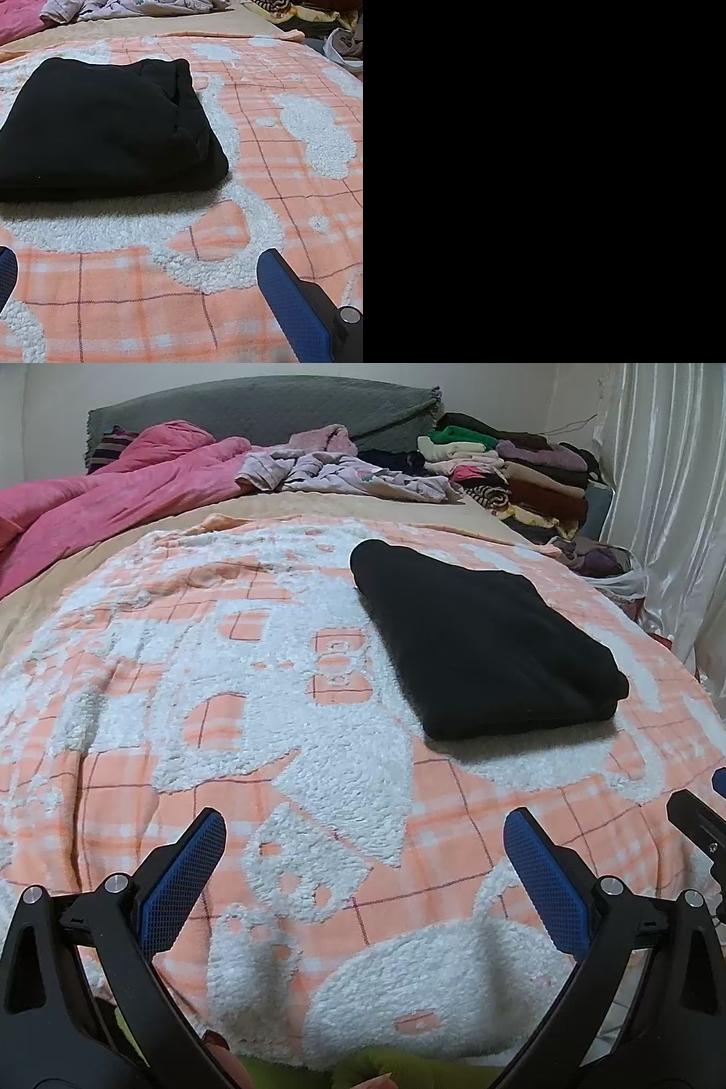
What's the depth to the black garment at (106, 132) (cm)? Approximately 23 centimetres.
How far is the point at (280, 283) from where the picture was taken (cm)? Approximately 10 centimetres.
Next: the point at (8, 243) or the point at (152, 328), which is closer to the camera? The point at (152, 328).
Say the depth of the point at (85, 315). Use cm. Approximately 17 centimetres.
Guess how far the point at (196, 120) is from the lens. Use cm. Approximately 25 centimetres.
